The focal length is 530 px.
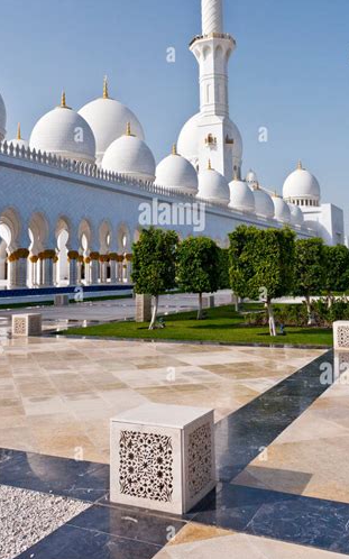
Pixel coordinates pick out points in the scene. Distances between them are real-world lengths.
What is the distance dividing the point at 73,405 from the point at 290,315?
31.9 feet

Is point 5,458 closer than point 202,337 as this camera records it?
Yes

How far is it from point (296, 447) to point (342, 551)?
1691 millimetres

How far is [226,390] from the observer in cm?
668

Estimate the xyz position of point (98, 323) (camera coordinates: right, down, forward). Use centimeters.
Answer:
(-212, 122, 1482)

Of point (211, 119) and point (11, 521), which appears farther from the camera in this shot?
point (211, 119)

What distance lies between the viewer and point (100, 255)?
29641 millimetres

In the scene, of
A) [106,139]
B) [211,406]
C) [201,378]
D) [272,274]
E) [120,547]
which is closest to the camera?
[120,547]

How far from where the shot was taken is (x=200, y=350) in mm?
9976

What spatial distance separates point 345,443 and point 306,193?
6152 centimetres

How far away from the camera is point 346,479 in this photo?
3.87 meters

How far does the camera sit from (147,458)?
11.6ft

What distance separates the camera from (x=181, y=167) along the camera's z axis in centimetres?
3850

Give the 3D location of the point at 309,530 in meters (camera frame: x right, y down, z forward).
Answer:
(0.77, 1.43, 3.14)

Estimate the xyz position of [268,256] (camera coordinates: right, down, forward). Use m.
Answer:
(2.11, -0.53, 11.86)

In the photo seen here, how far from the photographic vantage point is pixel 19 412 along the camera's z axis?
5.72m

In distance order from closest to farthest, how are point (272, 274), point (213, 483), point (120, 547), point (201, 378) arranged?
1. point (120, 547)
2. point (213, 483)
3. point (201, 378)
4. point (272, 274)

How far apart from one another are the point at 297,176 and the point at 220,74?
25.1 m

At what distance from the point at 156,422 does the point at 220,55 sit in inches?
1630

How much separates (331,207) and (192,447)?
2454 inches

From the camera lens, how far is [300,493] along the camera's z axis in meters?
3.67

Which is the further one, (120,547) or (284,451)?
(284,451)

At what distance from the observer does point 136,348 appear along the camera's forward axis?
10338 millimetres
